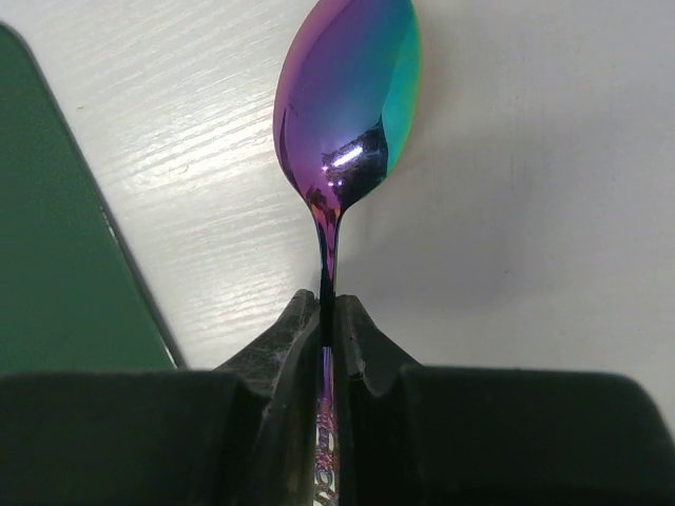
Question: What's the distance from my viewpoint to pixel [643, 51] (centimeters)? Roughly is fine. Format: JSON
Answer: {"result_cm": 13}

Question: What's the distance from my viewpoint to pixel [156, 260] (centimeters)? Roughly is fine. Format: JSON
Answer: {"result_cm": 16}

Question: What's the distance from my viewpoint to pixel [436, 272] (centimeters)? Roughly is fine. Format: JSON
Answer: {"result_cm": 16}

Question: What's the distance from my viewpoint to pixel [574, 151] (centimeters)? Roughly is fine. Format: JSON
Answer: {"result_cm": 14}

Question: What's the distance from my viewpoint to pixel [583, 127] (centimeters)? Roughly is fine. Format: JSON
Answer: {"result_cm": 14}

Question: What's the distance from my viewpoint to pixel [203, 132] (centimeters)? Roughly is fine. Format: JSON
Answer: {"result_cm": 15}

